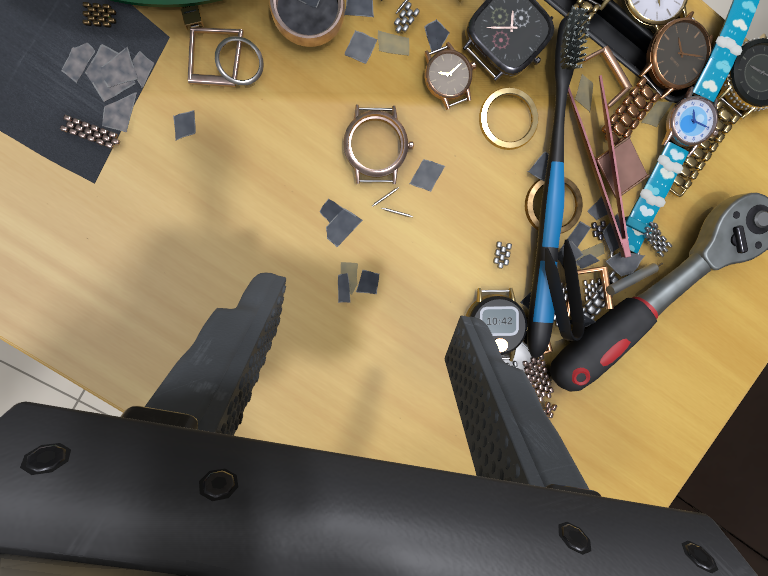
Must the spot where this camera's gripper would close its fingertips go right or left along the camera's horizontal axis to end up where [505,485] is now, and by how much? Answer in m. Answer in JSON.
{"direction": "right", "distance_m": 0.024}

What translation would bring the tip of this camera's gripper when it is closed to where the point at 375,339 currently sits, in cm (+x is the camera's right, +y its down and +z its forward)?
(0.0, 2.1, 11.2)

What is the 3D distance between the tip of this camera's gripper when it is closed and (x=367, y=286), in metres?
0.110

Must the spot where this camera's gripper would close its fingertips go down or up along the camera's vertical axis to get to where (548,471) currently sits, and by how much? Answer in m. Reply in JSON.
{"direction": "down", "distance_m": 0.028}

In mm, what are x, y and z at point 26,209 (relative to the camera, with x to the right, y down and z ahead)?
(-207, -45, 242)

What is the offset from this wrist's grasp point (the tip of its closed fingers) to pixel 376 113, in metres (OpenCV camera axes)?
(0.001, -0.115, 0.096)

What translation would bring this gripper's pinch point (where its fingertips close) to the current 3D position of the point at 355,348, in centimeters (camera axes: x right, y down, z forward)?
(-1.3, 2.7, 11.1)

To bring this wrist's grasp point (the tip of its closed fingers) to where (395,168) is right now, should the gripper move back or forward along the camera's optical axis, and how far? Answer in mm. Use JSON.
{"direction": "forward", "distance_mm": 99}

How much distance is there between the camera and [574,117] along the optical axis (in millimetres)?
267

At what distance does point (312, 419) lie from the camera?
26.4cm

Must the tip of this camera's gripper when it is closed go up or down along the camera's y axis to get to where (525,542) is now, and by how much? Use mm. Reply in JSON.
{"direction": "down", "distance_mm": 24}

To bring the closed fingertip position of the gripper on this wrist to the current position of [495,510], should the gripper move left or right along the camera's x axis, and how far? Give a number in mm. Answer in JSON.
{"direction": "right", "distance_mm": 22}

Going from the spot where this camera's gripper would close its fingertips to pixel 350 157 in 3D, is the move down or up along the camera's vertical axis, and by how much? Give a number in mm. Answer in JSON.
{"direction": "up", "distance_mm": 89}

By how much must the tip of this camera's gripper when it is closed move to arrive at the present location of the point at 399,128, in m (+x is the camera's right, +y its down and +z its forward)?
(0.015, -0.107, 0.098)

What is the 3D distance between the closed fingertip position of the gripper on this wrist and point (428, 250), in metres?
0.121

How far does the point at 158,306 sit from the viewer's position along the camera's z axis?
25.1 cm

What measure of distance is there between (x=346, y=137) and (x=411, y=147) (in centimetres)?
3.9

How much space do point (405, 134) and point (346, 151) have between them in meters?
0.037

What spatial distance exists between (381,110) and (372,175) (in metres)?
0.040

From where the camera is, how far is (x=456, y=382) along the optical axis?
14.1 centimetres
